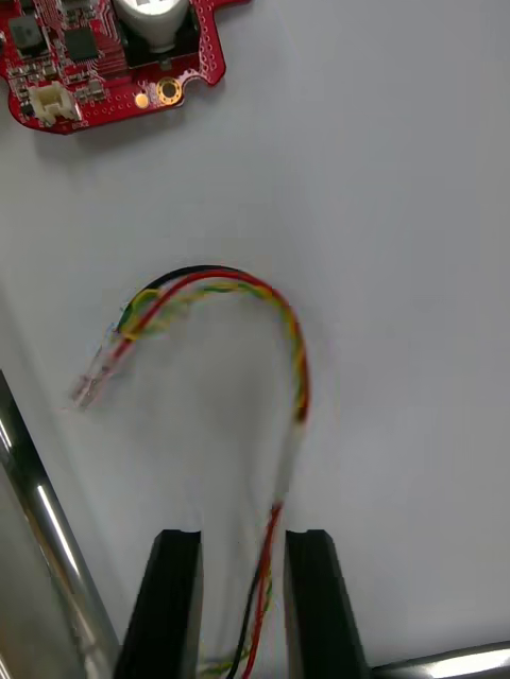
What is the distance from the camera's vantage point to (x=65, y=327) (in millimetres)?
121

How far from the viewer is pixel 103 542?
13.9 centimetres

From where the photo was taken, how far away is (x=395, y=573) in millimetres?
140

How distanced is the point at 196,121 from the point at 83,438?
0.319 ft

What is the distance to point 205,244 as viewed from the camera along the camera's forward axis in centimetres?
11.4

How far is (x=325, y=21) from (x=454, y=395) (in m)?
0.106

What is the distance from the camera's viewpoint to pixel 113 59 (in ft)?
0.314

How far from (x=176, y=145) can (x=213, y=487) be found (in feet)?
0.330

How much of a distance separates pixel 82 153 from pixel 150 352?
2.22 inches

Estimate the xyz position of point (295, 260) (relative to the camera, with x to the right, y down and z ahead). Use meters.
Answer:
(0.014, -0.022, 0.115)

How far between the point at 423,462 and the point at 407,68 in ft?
0.360

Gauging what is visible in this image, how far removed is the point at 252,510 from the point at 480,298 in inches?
3.70

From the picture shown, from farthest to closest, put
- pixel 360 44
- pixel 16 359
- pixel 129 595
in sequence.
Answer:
1. pixel 129 595
2. pixel 16 359
3. pixel 360 44

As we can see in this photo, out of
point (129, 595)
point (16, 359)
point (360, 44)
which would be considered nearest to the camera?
point (360, 44)

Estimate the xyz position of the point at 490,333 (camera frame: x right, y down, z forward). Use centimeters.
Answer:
(7.0, -0.2, 11.9)

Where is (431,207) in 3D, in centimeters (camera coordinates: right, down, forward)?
(5.0, -3.5, 11.1)

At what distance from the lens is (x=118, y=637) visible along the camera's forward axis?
0.149 meters

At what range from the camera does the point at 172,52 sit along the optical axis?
9.5 centimetres

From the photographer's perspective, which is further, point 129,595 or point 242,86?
point 129,595

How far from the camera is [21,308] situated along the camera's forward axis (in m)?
0.119

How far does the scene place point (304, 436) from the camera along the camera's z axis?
5.03 inches

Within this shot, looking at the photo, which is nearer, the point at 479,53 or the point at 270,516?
the point at 479,53

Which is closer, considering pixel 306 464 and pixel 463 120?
pixel 463 120
